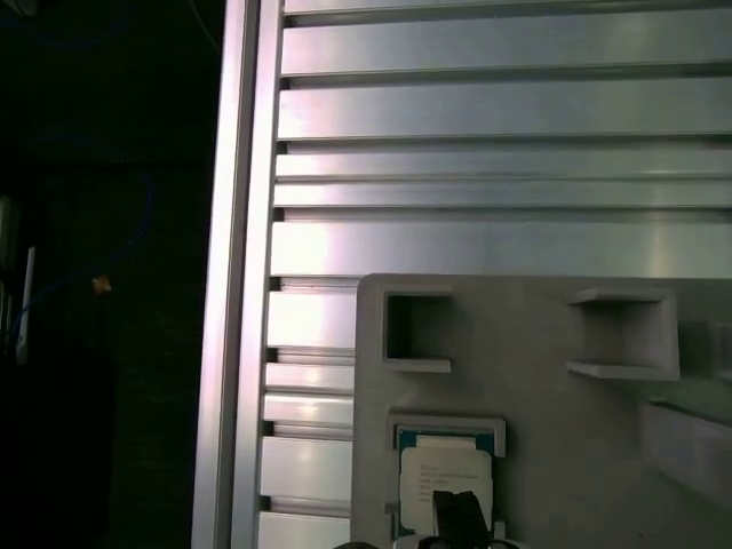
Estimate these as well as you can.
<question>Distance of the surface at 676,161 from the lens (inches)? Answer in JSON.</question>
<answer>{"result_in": 9.3}</answer>
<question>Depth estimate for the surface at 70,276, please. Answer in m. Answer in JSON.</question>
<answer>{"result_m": 1.125}</answer>
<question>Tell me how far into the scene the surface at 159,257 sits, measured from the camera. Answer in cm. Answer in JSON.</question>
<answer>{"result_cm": 111.0}</answer>
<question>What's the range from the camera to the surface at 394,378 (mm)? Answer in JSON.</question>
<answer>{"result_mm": 235}</answer>
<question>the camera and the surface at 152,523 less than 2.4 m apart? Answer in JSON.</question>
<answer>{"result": true}</answer>
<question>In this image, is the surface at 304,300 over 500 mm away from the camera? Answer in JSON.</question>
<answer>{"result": false}</answer>
